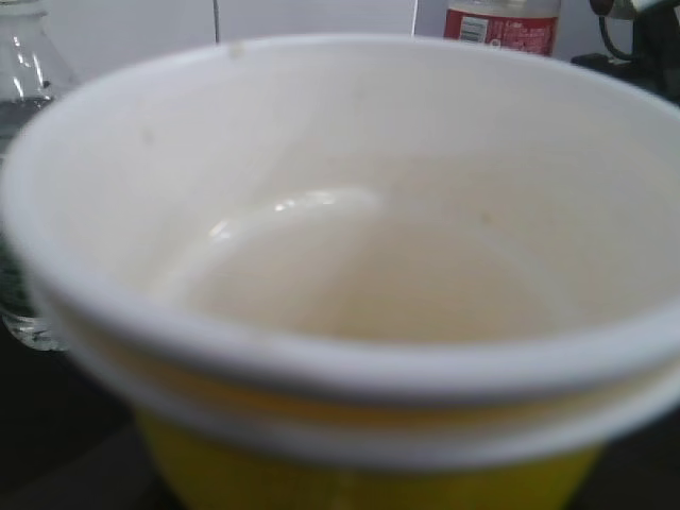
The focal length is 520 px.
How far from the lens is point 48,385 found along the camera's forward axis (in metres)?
0.23

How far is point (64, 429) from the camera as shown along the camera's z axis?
21.0cm

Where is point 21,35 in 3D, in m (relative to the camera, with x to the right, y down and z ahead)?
(-0.130, -0.082, 0.215)

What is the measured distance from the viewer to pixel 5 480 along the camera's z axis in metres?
0.19

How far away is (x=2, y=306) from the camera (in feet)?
0.81

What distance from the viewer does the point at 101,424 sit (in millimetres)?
214

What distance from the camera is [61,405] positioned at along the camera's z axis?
22.0cm

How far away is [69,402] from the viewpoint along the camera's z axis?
8.75 inches

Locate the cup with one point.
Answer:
[351,267]

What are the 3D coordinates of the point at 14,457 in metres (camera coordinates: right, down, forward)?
(-0.123, 0.083, 0.199)

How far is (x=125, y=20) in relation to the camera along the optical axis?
0.46 m
